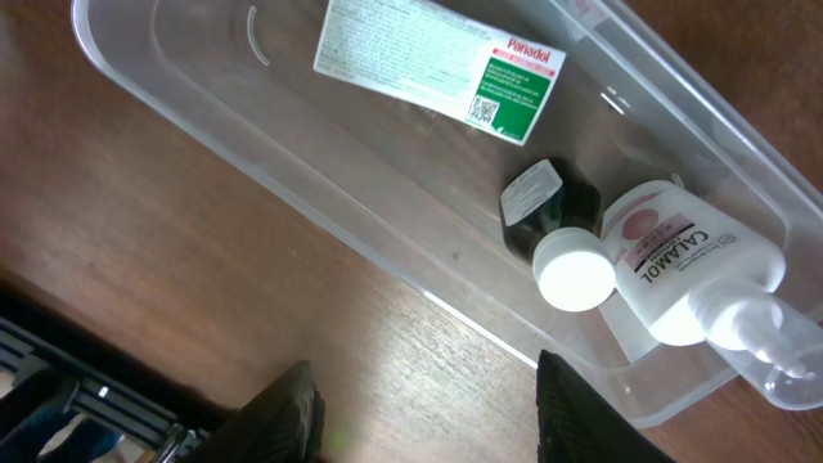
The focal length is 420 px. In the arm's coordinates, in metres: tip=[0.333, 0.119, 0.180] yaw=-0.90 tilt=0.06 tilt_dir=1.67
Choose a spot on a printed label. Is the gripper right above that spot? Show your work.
Printed label: pixel (538, 181)
Spot straight below the gripper: (424, 170)
Error right in the image ≈ 0.062 m
Error up in the image ≈ 0.006 m (as if seen from straight overhead; perspective puts the point's pixel below the landing spot)
Image right, in the arm's axes = (cos(yaw), sin(yaw)) = (cos(-0.90), sin(-0.90)) = (0.622, -0.783)
Image up, in the arm's axes = (-sin(yaw), cos(yaw)) = (0.783, 0.622)
Move = error right × image right + error up × image up = 0.062 × (0.622, -0.783) + 0.006 × (0.783, 0.622) = (0.043, -0.045) m
New position = tip + move = (0.333, 0.119) + (0.043, -0.045) = (0.376, 0.074) m
Length of the move = √(0.043² + (-0.045)²) = 0.062 m
Lined up (within 0.02 m)? 0.062 ≥ 0.02, so no
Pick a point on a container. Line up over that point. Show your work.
Container: pixel (390, 172)
Spot straight below the gripper: (424, 170)
Error right in the image ≈ -0.022 m
Error up in the image ≈ -0.003 m
Image right, in the arm's axes = (cos(yaw), sin(yaw)) = (cos(-0.90), sin(-0.90)) = (0.622, -0.783)
Image up, in the arm's axes = (-sin(yaw), cos(yaw)) = (0.783, 0.622)
Move = error right × image right + error up × image up = -0.022 × (0.622, -0.783) + (-0.003) × (0.783, 0.622) = (-0.016, 0.015) m
New position = tip + move = (0.333, 0.119) + (-0.016, 0.015) = (0.317, 0.134) m
Length of the move = √((-0.016)² + 0.015²) = 0.022 m
Already lined up (within 0.02 m)? 0.022 ≥ 0.02, so no
